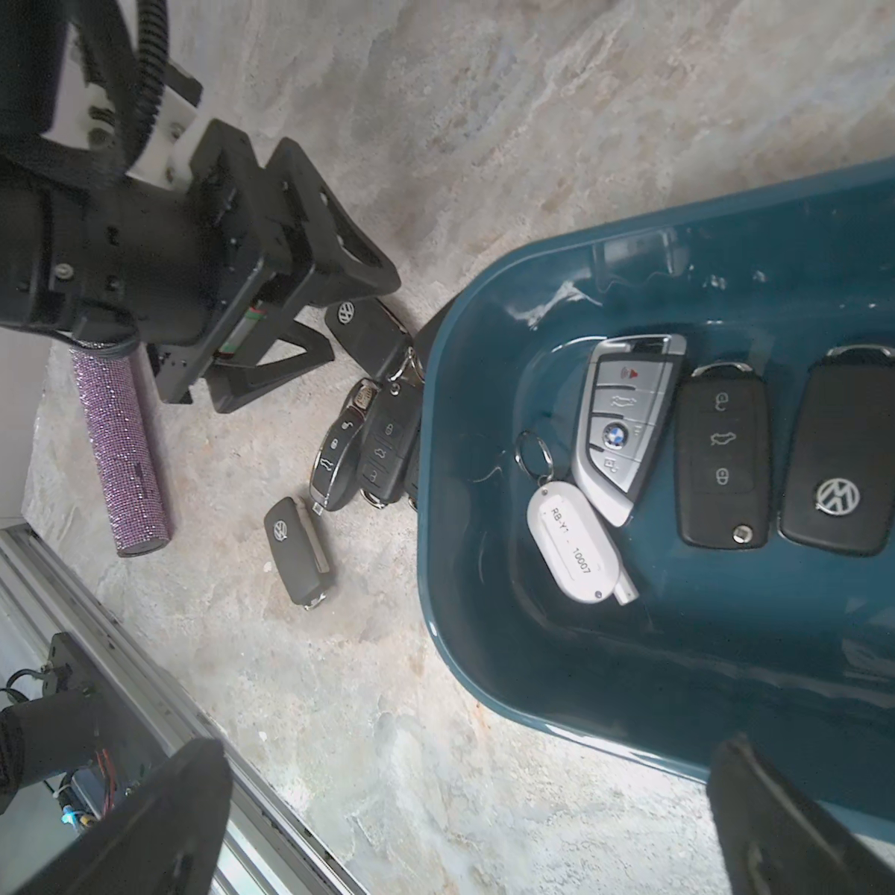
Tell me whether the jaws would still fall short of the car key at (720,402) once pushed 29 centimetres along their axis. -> Nope.
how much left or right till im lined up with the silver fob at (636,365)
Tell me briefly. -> Roughly 7.2 centimetres to the right for the silver fob at (636,365).
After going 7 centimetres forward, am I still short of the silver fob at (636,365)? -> Yep.
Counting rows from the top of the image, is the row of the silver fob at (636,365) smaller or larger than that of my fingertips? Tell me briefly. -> The row number is smaller for the silver fob at (636,365).
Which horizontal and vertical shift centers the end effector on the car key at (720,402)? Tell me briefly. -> Shift 9.8 centimetres to the right and 2.1 centimetres up.
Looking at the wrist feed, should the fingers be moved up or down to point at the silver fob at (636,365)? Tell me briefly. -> Direction: up.
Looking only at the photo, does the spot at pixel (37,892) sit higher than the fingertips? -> Nope.
